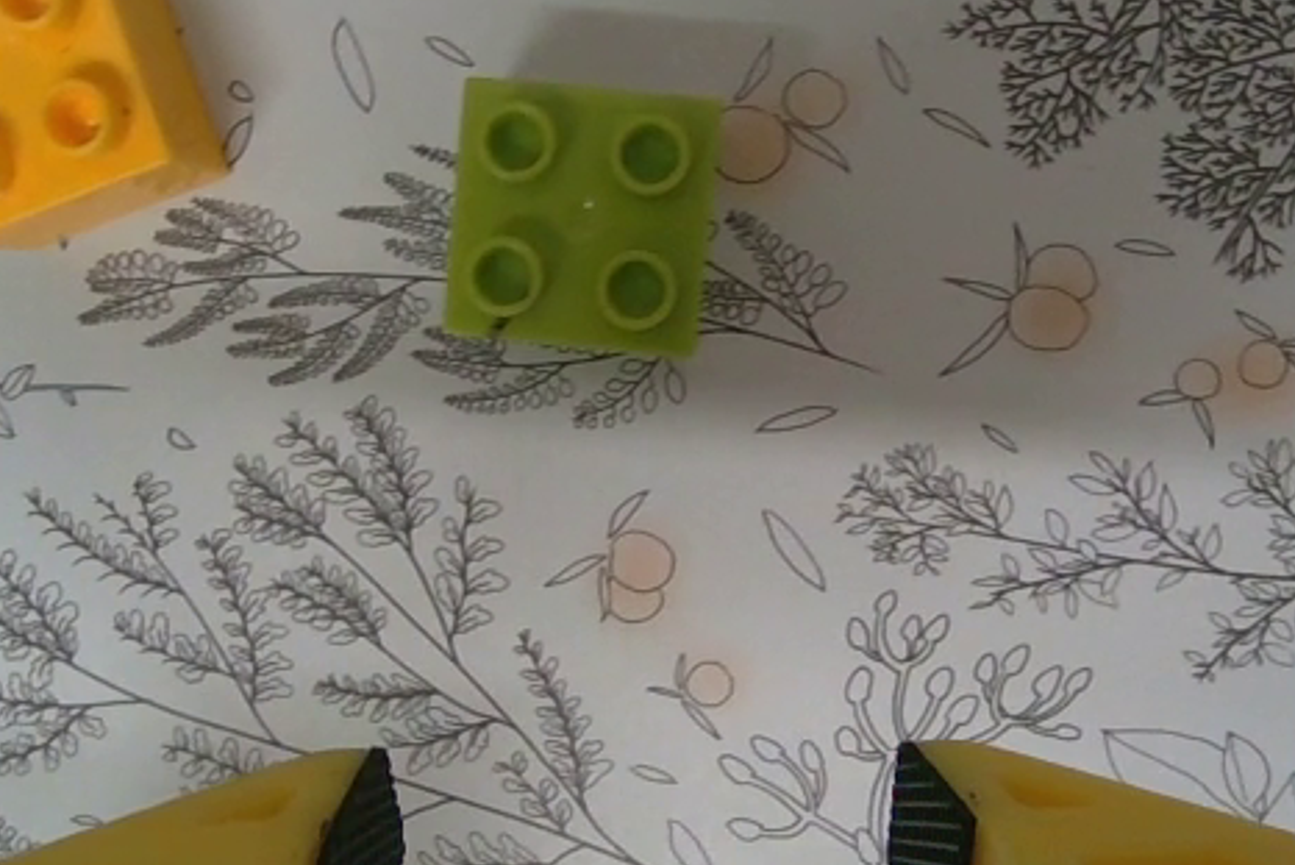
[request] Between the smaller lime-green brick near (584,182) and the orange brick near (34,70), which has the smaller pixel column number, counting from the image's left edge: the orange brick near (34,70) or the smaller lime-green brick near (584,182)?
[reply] the orange brick
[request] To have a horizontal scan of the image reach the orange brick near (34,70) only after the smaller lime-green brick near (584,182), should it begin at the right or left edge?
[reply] right
